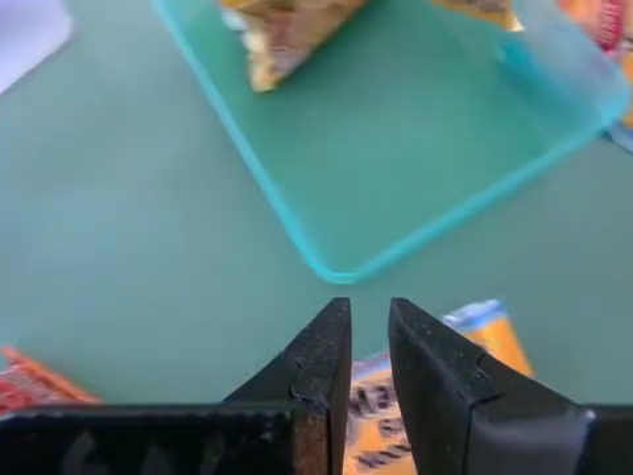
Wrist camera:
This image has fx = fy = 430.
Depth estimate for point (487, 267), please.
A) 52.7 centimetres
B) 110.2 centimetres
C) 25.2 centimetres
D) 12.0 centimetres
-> C
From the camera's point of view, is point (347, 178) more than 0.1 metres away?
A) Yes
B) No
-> A
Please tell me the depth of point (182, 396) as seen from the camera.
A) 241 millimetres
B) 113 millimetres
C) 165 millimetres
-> A
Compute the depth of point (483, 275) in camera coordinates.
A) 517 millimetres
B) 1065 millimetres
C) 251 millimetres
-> C
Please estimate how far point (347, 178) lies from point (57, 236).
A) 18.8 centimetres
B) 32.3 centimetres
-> A
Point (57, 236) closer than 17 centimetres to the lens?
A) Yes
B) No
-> B
